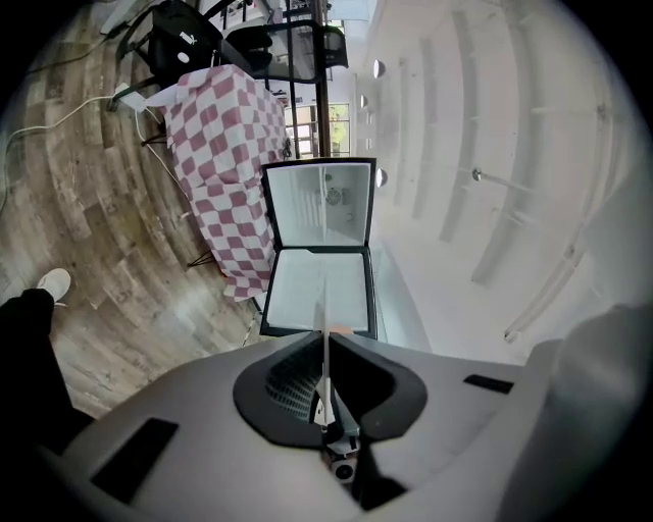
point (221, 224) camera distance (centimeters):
60.7
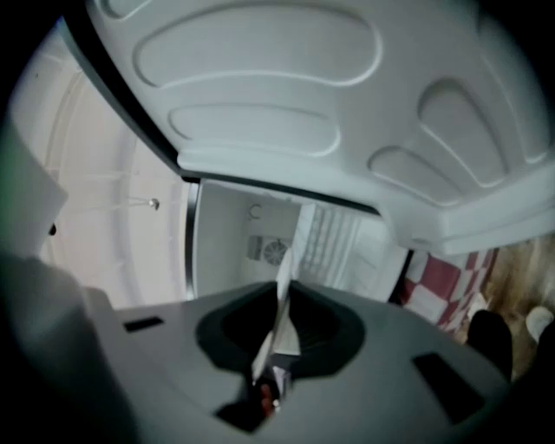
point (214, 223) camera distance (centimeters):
26.3
